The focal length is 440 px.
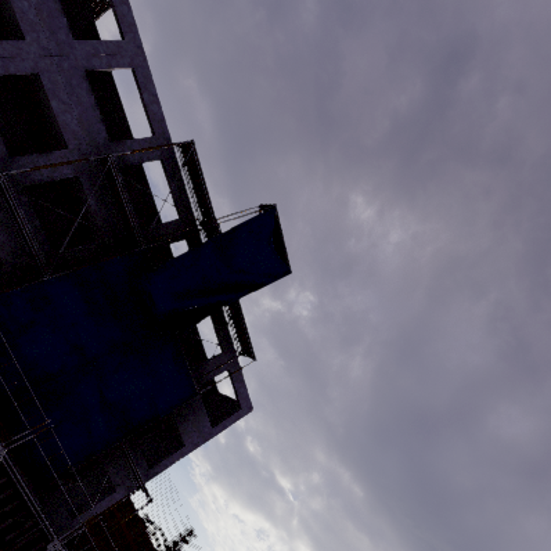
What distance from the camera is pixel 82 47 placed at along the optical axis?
2122cm

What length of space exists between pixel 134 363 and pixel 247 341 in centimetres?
666

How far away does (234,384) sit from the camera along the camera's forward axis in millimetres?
27068

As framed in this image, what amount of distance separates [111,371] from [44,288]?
4.49 m

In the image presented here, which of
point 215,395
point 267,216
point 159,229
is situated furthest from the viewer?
point 215,395

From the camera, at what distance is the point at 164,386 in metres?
22.4

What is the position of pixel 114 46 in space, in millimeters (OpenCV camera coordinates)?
(-6826, -9843, 21987)

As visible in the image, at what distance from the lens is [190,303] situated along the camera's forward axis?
22388 millimetres

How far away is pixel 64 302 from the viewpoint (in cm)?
1951

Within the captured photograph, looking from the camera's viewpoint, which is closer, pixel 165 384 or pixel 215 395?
pixel 165 384

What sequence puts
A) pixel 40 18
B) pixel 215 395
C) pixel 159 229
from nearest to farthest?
pixel 40 18, pixel 159 229, pixel 215 395

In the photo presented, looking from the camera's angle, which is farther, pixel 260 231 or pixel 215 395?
pixel 215 395

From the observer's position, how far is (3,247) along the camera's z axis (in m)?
19.8

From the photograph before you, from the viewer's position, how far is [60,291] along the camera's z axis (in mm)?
19403

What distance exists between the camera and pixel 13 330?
18485 mm

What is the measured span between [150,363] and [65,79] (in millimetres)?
12585

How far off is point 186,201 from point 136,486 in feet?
49.8

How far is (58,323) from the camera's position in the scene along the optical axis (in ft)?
63.7

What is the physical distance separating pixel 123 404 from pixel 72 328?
14.0 feet

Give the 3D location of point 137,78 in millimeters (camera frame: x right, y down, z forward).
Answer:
(-6081, -8849, 22686)

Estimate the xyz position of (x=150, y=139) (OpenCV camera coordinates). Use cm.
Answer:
(-575, -630, 2318)

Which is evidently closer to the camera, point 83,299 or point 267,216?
point 83,299

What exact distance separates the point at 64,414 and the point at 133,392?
2903 mm
